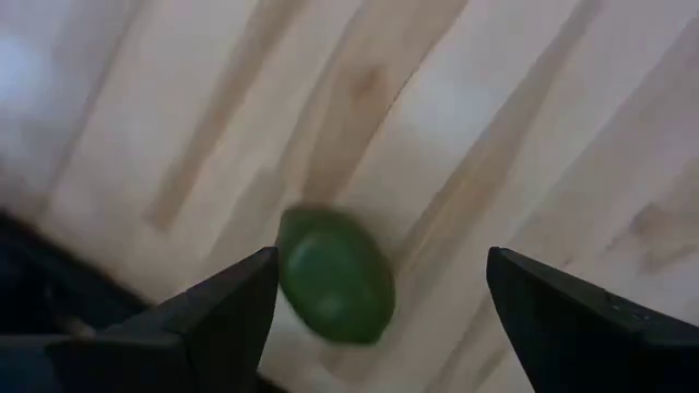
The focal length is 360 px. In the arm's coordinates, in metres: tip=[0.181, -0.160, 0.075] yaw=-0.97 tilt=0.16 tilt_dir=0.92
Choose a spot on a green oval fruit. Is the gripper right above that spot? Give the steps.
Green oval fruit: pixel (335, 278)
Going straight down, the gripper lands at: (379, 203)
Gap right in the picture: about -0.019 m
Gap up in the picture: about -0.023 m
Picture right, in the arm's axes = (cos(yaw), sin(yaw)) = (cos(-0.97), sin(-0.97)) = (0.565, -0.825)
Picture up, in the arm's axes = (-sin(yaw), cos(yaw)) = (0.825, 0.565)
Move = gap right * picture right + gap up * picture up = -0.019 * (0.565, -0.825) + (-0.023) * (0.825, 0.565) = (-0.030, 0.003) m
Target = tip + move = (0.181, -0.160) + (-0.030, 0.003) = (0.151, -0.157) m
Distance to move = sqrt((-0.030)^2 + 0.003^2) = 0.030 m
Lined up (within 0.02 m)? 0.030 >= 0.02, so no
